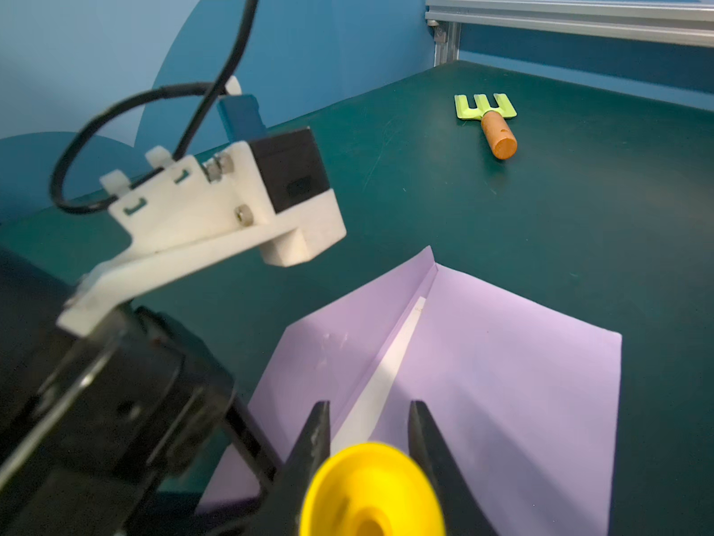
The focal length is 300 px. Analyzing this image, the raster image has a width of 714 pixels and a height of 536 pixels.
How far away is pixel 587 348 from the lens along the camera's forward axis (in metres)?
0.173

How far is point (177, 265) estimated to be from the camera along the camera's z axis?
0.081 m

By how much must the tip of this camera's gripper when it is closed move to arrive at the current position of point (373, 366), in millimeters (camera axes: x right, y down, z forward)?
(4, 8, 81)

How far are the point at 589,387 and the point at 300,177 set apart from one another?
17.6 centimetres

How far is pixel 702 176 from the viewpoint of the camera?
0.884ft

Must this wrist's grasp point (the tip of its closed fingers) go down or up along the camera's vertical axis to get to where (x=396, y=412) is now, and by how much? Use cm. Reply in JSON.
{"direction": "down", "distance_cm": 2.4}

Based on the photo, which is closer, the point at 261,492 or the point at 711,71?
the point at 261,492

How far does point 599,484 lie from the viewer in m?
0.133

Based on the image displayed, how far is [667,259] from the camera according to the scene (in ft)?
0.688

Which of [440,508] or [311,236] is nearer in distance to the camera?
[440,508]

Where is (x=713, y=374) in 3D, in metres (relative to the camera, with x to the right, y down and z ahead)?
(0.186, 0.052, 0.158)

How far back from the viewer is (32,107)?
0.316 metres

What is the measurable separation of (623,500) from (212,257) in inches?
7.27

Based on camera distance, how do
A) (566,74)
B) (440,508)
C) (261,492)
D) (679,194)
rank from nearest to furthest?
(440,508), (261,492), (679,194), (566,74)

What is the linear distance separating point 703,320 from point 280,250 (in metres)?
0.246

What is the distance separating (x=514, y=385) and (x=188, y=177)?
176 millimetres

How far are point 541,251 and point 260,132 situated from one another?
0.214 metres

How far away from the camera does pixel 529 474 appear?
138 mm

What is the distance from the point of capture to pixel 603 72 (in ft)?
1.333

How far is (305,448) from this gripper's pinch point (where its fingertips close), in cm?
2.4

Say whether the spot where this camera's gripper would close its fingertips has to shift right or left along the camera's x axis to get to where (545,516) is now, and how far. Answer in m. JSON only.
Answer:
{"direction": "right", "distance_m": 0.072}

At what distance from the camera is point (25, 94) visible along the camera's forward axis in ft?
1.010

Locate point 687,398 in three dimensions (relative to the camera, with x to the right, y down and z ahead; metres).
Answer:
(0.165, 0.061, 0.151)

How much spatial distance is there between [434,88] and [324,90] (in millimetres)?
192

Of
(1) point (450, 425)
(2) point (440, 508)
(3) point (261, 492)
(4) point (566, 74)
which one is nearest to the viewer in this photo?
(2) point (440, 508)

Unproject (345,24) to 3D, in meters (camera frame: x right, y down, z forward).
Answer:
(-0.017, -0.346, 0.437)

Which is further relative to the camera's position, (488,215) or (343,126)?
(343,126)
